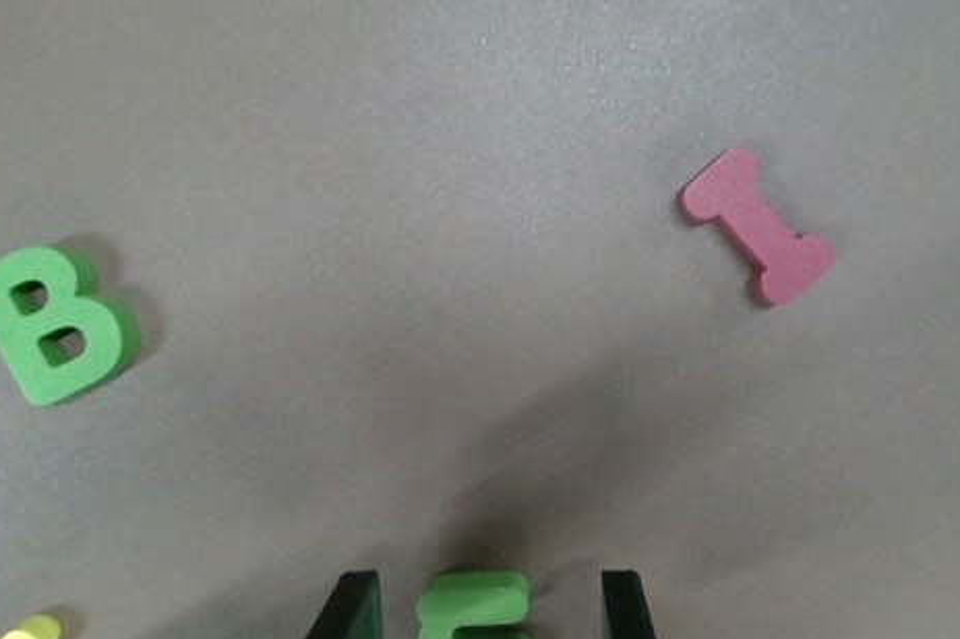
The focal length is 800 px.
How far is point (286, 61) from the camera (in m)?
0.164
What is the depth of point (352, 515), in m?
0.176
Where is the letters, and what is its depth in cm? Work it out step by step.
Pixel: (52, 327)
Opposite edges: (19, 251), (95, 386)
Size in pixels = √((95 − 19)² + (386 − 251)²) = 155 px
Real size ≈ 3.1 cm
Distance = focal length × real size / size in pixels = 800 × 3.1 / 155 = 16.0 cm
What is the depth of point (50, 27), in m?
0.163
